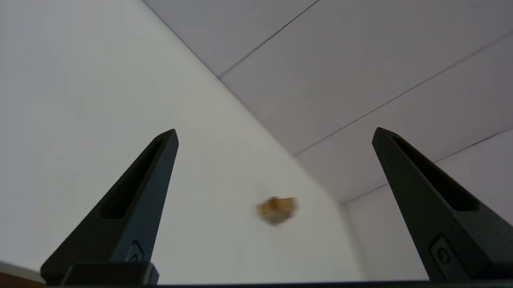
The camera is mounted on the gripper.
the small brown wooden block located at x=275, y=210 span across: 73 millimetres
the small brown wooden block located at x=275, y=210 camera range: 528 millimetres
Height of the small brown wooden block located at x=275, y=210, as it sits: 57 millimetres
